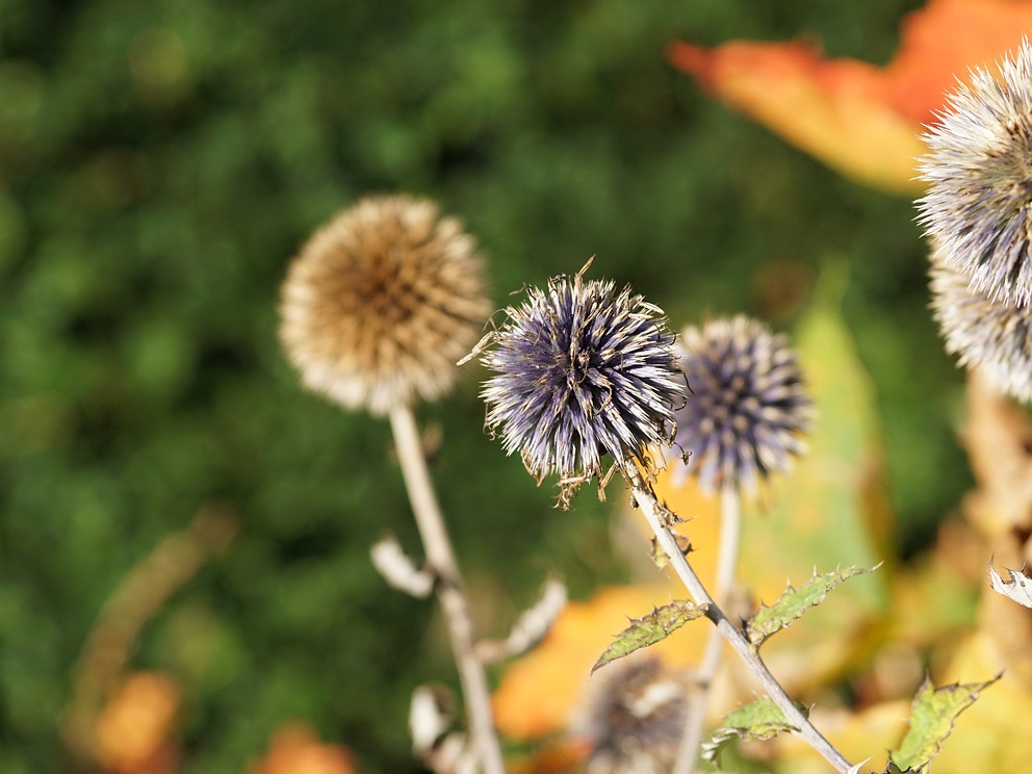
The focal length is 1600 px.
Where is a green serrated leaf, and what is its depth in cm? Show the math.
Position in the image: (795, 603)
Opposite edges: (747, 635), (863, 568)
Size in pixels = sqrt((863 - 747)^2 + (635 - 568)^2) = 134 px
Physical size ≈ 2.0 cm
Depth = focal length * physical size / size in pixels = 1600 * 2.0 / 134 = 23.9 cm
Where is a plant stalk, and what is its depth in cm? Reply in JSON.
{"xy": [700, 687], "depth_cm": 29.7}
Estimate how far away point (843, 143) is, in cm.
38.0
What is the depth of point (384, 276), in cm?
34.3
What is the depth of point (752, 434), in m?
0.313
